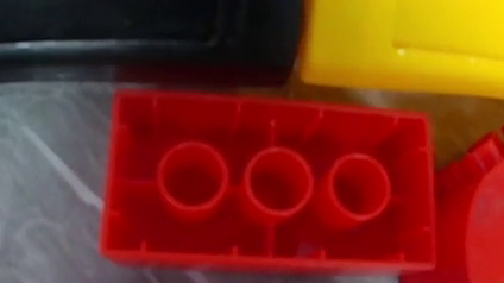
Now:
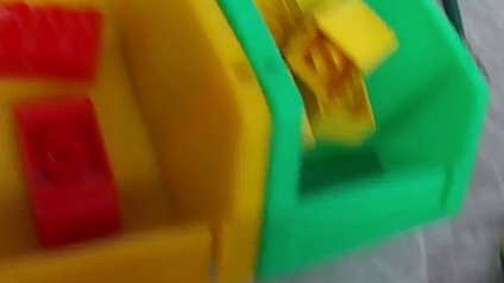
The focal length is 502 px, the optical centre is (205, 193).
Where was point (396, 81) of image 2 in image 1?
out of view
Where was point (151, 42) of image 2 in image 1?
out of view
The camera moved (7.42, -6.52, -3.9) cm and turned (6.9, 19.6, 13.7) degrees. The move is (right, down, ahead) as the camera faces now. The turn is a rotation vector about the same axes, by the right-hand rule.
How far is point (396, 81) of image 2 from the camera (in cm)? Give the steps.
In image 1: out of view, so can't triangulate
Estimated depth ≈ 23.5 cm
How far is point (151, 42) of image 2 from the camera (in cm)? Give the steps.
In image 1: out of view, so can't triangulate
Estimated depth ≈ 19.9 cm
